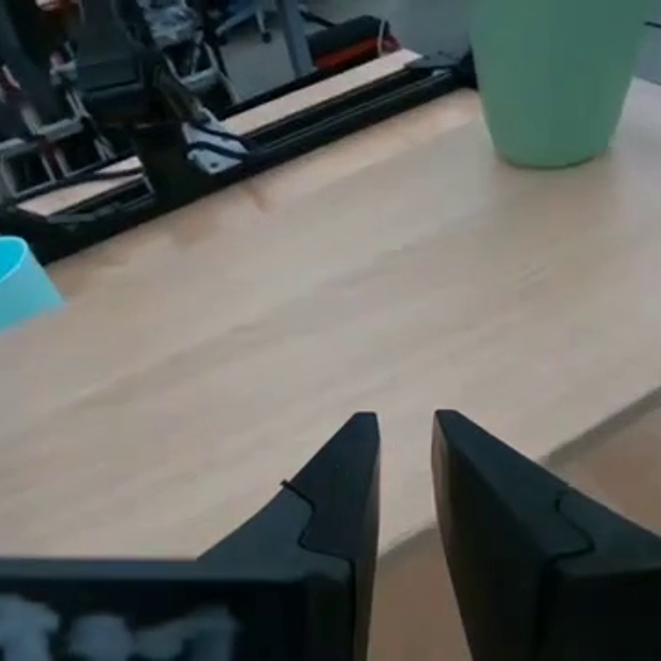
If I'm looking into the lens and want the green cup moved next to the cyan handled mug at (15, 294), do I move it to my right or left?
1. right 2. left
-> 1.
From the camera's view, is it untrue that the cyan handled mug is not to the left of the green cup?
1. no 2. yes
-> 2.
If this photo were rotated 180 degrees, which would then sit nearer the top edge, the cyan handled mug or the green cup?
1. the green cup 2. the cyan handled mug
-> 2.
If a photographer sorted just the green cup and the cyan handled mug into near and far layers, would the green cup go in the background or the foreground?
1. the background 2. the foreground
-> 2.
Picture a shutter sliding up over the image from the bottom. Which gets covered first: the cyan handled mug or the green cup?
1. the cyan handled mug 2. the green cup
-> 1.
